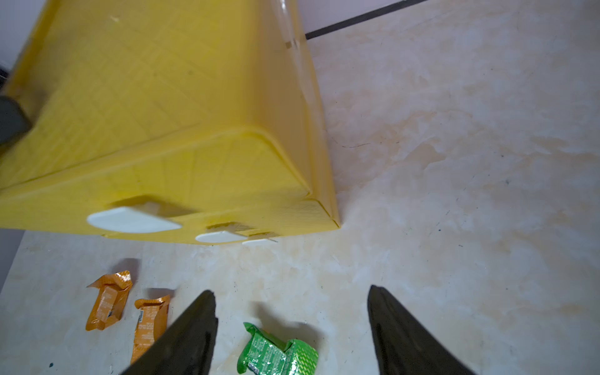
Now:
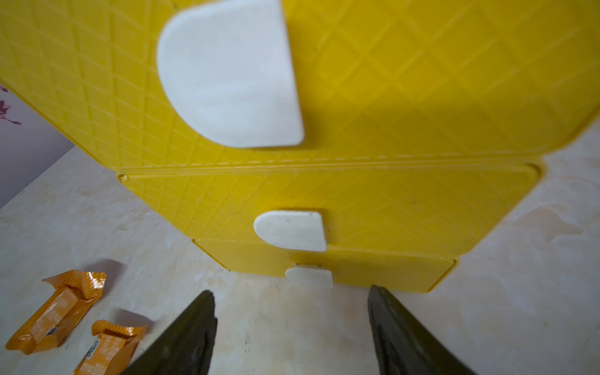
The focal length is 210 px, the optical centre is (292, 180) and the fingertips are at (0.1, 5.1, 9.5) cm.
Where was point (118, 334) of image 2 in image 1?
[153, 304]
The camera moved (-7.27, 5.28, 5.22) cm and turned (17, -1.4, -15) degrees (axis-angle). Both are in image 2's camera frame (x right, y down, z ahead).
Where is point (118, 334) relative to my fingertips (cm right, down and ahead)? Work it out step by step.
In image 1: (153, 304)
Lens distortion: small, but non-square pixels can throw off triangulation
Estimated depth ≈ 19.7 cm
Right of the camera ≈ -16.3 cm
Down from the camera ≈ 13.5 cm
Offset = (right, down, depth) - fingertips = (-16.3, 13.5, 19.7) - (0.1, 5.1, 9.5) = (-16.4, 8.4, 10.2) cm
If I closed now, would that point be between the fingertips? no
